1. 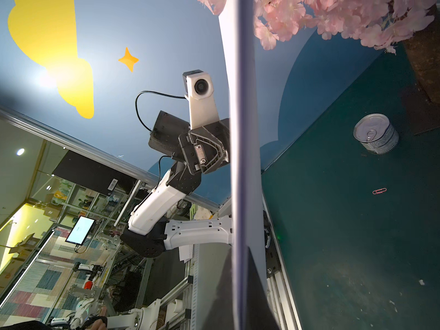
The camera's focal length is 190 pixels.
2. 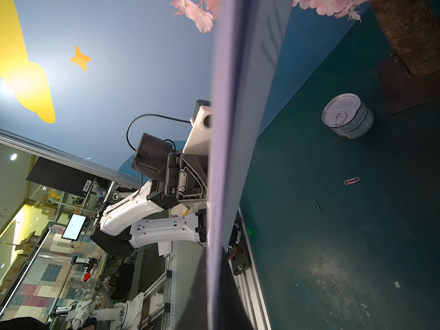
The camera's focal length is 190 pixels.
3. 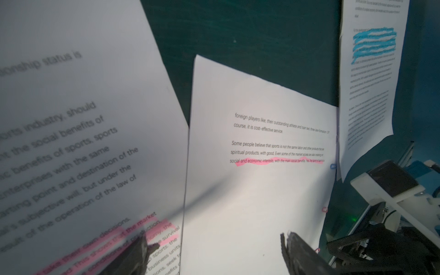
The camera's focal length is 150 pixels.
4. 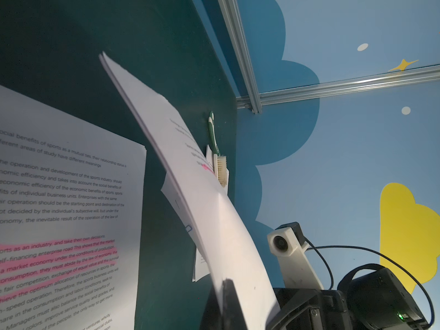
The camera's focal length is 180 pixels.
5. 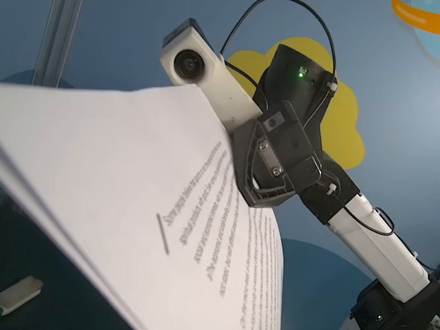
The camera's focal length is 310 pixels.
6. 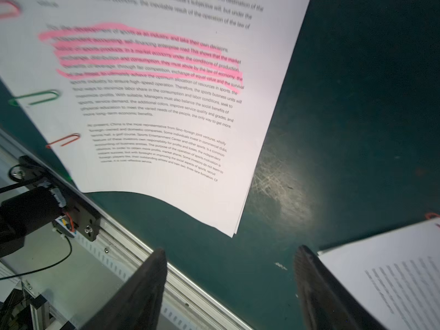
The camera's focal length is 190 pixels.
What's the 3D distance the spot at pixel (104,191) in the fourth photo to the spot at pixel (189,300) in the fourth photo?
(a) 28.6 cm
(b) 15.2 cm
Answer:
a
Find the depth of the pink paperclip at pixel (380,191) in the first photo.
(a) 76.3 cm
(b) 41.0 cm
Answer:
b
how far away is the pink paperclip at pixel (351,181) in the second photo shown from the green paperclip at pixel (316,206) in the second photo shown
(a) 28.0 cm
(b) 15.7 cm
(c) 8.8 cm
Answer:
c
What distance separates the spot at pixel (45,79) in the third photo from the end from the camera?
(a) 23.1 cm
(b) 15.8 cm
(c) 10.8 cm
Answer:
b
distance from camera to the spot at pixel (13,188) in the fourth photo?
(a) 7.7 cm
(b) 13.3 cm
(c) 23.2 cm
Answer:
b
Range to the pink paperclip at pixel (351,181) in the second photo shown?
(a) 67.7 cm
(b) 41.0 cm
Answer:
b
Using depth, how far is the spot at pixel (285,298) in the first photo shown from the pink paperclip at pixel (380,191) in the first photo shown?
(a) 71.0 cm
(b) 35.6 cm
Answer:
b
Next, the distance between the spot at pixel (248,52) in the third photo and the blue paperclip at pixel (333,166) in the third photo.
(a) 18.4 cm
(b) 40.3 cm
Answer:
a
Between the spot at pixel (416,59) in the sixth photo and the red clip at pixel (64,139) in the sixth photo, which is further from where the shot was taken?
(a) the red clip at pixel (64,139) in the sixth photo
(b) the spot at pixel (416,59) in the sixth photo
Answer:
a
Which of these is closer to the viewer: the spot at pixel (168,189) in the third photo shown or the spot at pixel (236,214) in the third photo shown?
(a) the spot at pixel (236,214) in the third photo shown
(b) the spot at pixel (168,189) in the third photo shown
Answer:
b
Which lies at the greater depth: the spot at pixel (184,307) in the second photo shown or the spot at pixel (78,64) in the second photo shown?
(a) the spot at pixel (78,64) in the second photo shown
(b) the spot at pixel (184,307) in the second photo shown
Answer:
b
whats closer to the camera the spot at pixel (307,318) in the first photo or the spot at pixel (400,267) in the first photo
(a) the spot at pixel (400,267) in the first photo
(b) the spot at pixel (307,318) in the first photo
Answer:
a
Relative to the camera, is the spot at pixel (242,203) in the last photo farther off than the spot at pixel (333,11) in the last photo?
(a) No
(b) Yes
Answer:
b
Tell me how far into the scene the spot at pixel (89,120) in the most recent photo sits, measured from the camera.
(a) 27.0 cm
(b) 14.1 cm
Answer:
a
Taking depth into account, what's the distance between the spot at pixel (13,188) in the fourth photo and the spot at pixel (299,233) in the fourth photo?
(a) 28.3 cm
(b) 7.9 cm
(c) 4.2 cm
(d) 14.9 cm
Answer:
a
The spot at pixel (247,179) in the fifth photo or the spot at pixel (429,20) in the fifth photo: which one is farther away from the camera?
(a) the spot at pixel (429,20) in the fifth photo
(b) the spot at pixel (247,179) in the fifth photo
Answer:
a
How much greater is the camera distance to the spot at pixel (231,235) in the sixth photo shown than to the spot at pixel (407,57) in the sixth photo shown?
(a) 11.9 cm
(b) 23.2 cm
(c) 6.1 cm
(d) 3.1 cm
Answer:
a
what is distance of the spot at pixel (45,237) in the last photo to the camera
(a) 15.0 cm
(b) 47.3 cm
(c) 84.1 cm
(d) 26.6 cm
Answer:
b
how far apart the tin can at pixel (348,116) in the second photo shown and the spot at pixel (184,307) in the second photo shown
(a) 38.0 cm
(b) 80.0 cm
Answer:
b
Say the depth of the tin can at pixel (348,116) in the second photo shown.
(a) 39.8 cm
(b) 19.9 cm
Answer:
a
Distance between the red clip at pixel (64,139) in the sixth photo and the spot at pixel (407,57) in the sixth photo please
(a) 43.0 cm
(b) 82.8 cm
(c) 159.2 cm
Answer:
a
